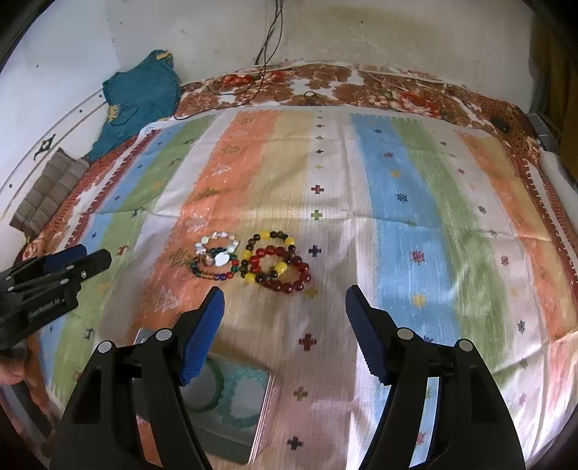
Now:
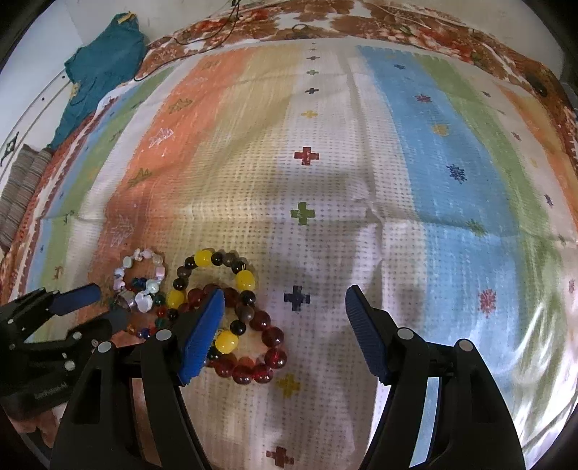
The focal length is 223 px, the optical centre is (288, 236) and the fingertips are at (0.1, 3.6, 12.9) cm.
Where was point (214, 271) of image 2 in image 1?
[270, 240]
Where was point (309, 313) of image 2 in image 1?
[321, 257]
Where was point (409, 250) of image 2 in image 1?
[368, 230]
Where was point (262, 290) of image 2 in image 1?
[297, 247]
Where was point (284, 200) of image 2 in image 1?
[307, 208]
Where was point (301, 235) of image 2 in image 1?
[315, 224]
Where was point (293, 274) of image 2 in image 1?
[313, 241]
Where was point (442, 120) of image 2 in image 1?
[397, 168]
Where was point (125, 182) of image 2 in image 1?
[195, 194]
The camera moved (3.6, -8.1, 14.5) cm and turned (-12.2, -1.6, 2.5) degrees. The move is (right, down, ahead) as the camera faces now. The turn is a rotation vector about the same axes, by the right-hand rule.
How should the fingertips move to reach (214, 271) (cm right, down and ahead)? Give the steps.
Same point in image 1: (270, 240)
Lens distortion: small
With the camera's turn undone = (270, 240) rotated by (12.2, 1.6, -2.5) degrees = (275, 193)
Parallax in y = 193 - 271 = -78 px
Pixels from centre = 193 - 236 = -43 px
Depth = (focal length · move down - pixels from centre · move ahead) / parallax = (223 · (-8.1) - (-43) · 14.5) / (-78) = (-1806.3 - (-623.5)) / (-78) = -1182.8 / (-78) = 15.2 cm
Right of the camera ≈ -5.3 cm
Down from the camera ≈ 2.5 cm
From the fingertips = (right, down, depth) - fingertips = (-5.3, 2.5, 15.2) - (0.1, 3.6, 12.9) = (-5.4, -1.1, 2.3) cm
Between the fingers? no
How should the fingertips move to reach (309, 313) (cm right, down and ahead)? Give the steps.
Same point in image 1: (321, 257)
Lens distortion: small
With the camera's turn undone = (321, 257) rotated by (12.2, 1.6, -2.5) degrees = (327, 208)
Parallax in y = 208 - 313 = -105 px
Pixels from centre = 208 - 236 = -28 px
Depth = (focal length · move down - pixels from centre · move ahead) / parallax = (223 · (-8.1) - (-28) · 14.5) / (-105) = (-1806.3 - (-406)) / (-105) = -1400.3 / (-105) = 13.3 cm
Right of the camera ≈ 1.3 cm
Down from the camera ≈ 4.8 cm
From the fingertips = (right, down, depth) - fingertips = (1.3, 4.8, 13.3) - (0.1, 3.6, 12.9) = (1.2, 1.2, 0.4) cm
Between the fingers? maybe
